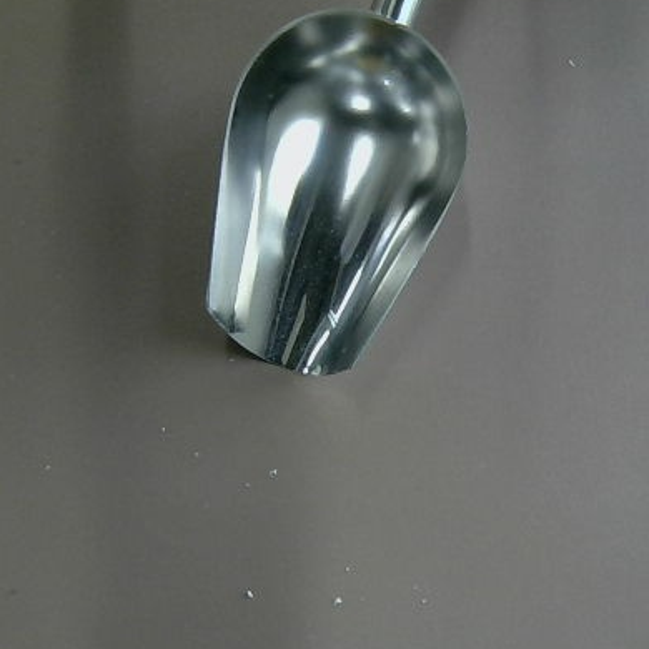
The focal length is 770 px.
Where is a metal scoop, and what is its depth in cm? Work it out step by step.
Location: (335, 205)
Endpoints: (222, 165), (453, 192)
Apparent size = sqrt((453 - 222)**2 + (192 - 165)**2) = 233 px
Actual size ~ 9.5 cm
Distance from the camera = focal length * actual size / apparent size = 770 * 9.5 / 233 = 31.4 cm
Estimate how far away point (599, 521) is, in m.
0.345
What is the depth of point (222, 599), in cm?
34.3
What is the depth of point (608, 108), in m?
0.349
